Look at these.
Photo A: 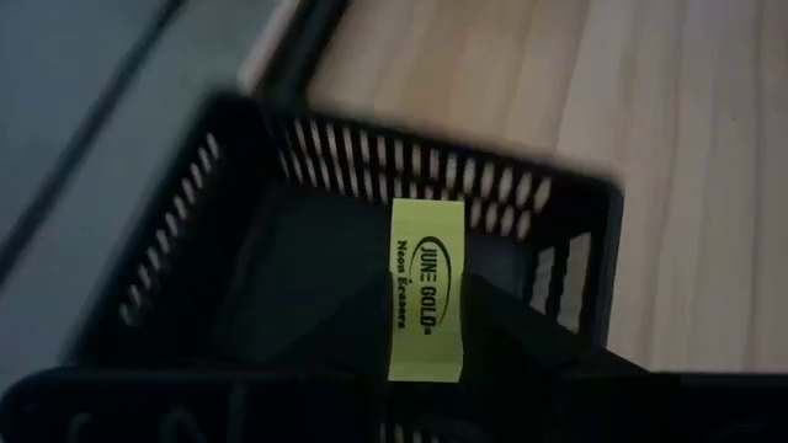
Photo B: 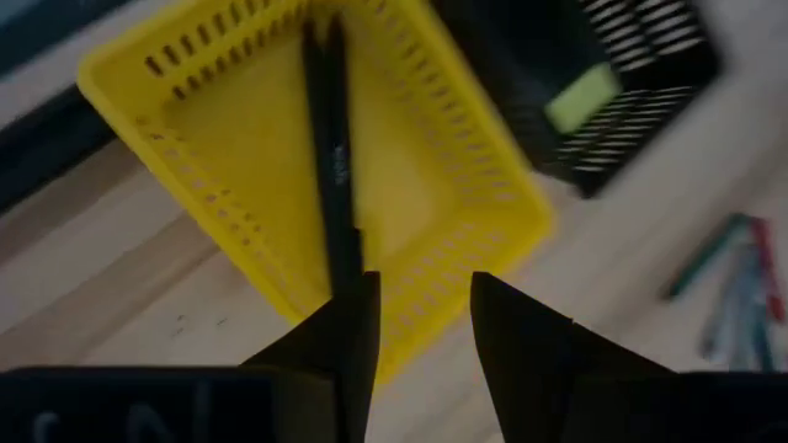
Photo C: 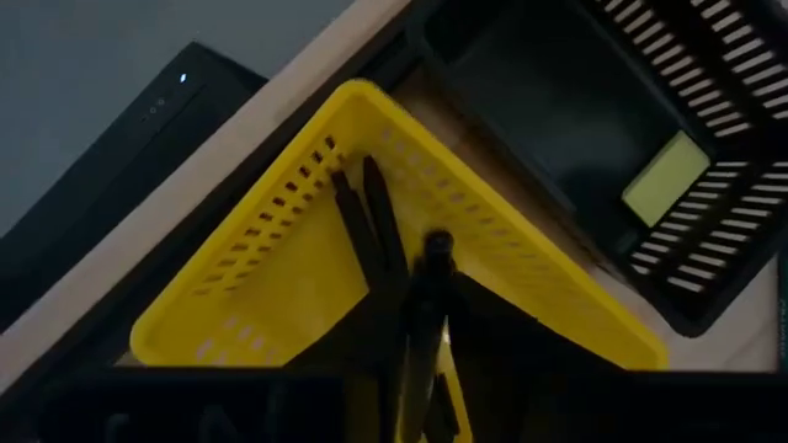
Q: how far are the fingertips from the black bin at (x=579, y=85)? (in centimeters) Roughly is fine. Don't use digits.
Fourteen centimetres

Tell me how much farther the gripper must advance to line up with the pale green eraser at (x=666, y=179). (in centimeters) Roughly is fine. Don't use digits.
Nine centimetres

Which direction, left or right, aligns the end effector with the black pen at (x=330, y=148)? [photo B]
Left

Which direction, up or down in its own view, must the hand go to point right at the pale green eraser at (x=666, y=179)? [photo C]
Up

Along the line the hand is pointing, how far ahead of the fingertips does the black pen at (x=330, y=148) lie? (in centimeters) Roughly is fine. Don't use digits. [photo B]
Nine centimetres

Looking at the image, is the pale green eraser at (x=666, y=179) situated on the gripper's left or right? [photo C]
Right

